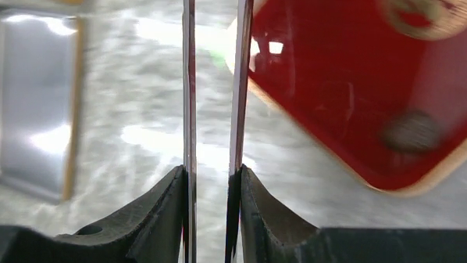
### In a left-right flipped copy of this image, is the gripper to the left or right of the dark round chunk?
right

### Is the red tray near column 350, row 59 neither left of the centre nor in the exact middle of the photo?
yes

